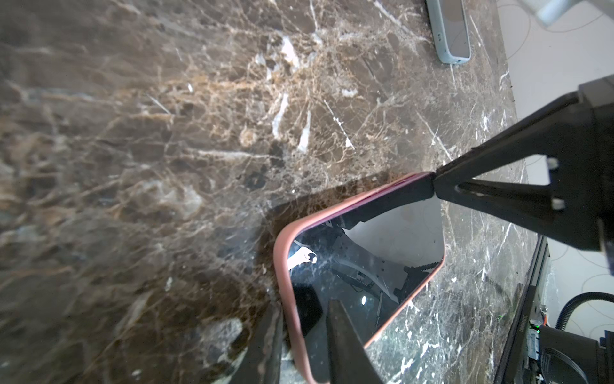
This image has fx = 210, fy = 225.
Question: closer one? point 541,213 / point 194,256
Answer: Point 194,256 is closest.

Question: When you look at this picture and think about how far things are from the camera, which would you say is nearer, point 228,135 or point 64,222?
Answer: Closer: point 64,222

Question: Which of point 376,78 and point 295,344 is at the greater distance from the camera?
Answer: Point 376,78, I'd say.

Question: Distance of point 76,253 from the lens?
Answer: Looks like 0.064 metres.

